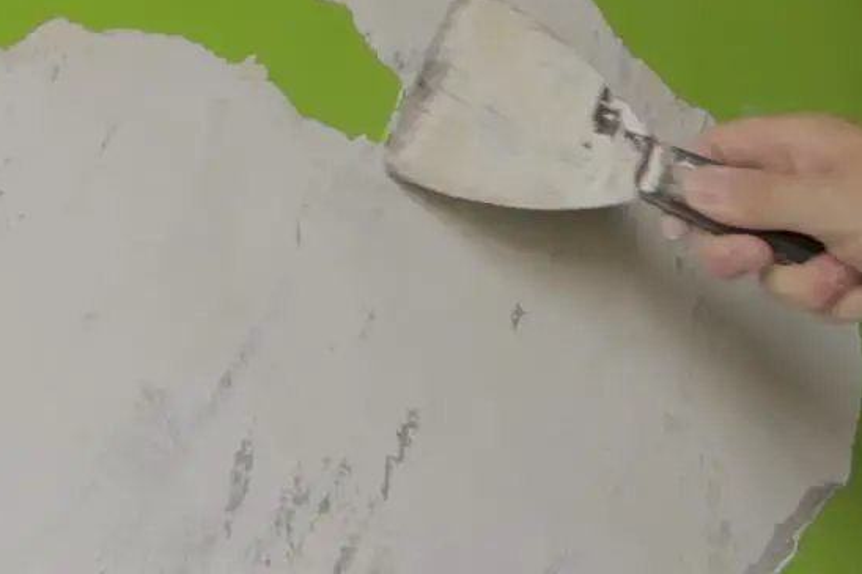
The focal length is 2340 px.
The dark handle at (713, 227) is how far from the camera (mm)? Roughly 954mm
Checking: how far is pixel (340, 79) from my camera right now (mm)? Roughly 920mm
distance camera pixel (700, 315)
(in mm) Roughly 1032mm
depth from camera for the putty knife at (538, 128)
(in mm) Roughly 935mm
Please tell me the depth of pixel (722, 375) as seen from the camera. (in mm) Roughly 1039mm
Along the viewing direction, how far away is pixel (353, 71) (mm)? Roughly 924mm
